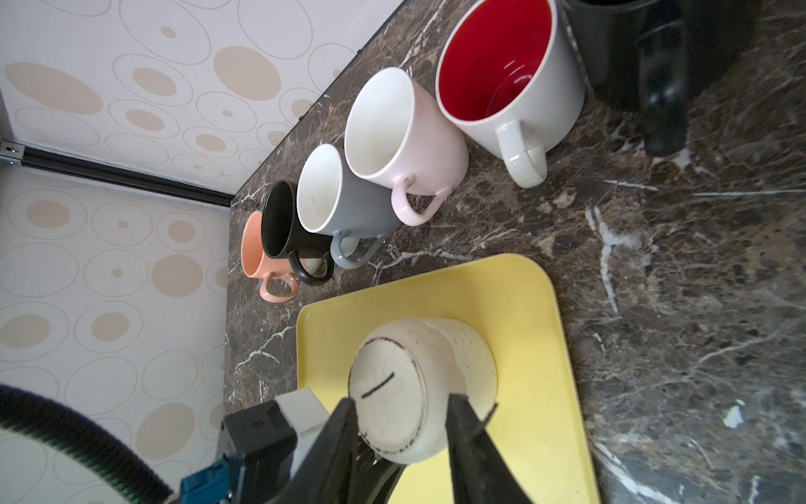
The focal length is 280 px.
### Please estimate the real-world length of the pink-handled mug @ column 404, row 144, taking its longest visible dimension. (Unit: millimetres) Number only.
115

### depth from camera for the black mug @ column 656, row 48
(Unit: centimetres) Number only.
12.7

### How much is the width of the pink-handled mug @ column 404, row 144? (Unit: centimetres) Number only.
7.4

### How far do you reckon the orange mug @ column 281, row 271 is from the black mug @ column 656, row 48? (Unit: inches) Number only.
16.2

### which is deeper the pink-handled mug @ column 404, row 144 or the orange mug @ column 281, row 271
orange mug

